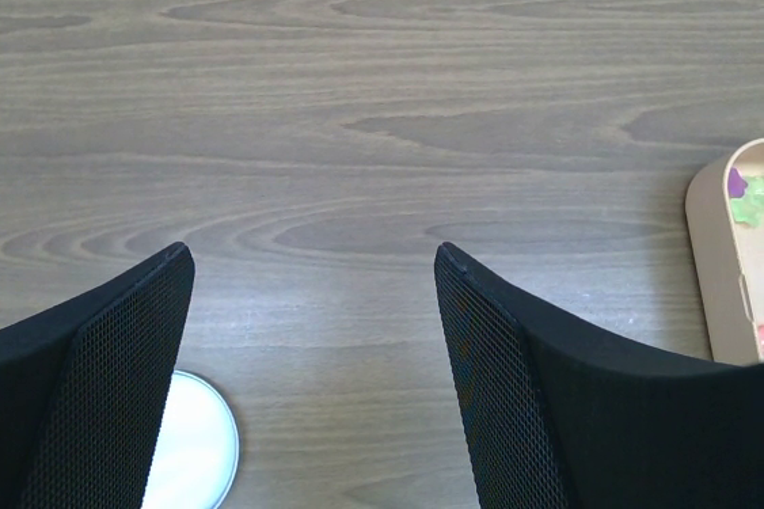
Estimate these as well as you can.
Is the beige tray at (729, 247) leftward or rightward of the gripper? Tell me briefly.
From what I can see, right.
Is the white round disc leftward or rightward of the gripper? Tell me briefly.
From what I can see, left.
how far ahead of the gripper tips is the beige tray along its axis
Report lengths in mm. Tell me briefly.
84mm in the pointing direction.
